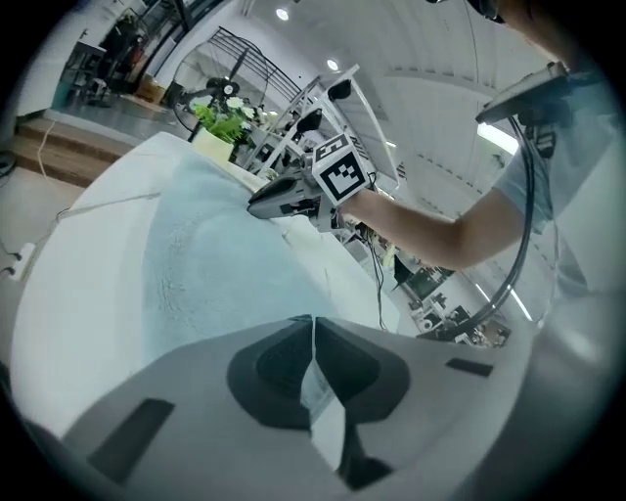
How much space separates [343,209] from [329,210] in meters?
0.063

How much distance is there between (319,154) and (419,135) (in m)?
3.314

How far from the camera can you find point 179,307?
0.082 meters

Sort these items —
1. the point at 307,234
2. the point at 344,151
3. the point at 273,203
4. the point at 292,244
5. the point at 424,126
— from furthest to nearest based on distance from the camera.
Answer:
the point at 424,126 > the point at 307,234 > the point at 292,244 > the point at 273,203 > the point at 344,151

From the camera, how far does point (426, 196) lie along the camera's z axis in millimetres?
3638

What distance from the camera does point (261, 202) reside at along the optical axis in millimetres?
221

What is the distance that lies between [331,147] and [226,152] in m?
0.275

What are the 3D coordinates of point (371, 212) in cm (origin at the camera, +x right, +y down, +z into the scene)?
(10.9, -6.4, 26.0)

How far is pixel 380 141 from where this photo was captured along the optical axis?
155.4 cm

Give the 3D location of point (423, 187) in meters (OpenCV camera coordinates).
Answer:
(3.106, -1.679, 3.418)

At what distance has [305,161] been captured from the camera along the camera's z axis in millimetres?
210

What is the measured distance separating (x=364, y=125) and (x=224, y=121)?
1.949 meters

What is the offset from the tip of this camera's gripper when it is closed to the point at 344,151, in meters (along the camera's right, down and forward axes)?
(0.031, -0.170, 0.049)

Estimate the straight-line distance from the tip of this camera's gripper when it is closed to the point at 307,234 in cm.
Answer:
32.4

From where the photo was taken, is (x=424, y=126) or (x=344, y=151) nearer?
(x=344, y=151)

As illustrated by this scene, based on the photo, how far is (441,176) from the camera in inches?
90.04

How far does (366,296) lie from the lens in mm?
380

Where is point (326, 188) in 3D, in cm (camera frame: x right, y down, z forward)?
(1.9, -7.9, 19.0)

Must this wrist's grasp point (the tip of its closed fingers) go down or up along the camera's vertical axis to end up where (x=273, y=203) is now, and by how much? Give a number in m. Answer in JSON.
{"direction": "up", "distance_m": 0.120}

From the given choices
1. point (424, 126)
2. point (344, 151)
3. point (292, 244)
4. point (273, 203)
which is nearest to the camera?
point (344, 151)

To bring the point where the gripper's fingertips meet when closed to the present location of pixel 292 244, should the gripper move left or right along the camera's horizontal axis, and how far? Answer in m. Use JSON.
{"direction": "left", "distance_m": 0.047}

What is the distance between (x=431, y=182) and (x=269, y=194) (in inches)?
169.93

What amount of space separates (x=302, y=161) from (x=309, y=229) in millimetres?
265

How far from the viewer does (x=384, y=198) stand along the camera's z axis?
9.78 inches

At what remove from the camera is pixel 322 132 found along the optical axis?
5.280ft

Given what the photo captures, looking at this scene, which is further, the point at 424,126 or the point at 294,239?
the point at 424,126
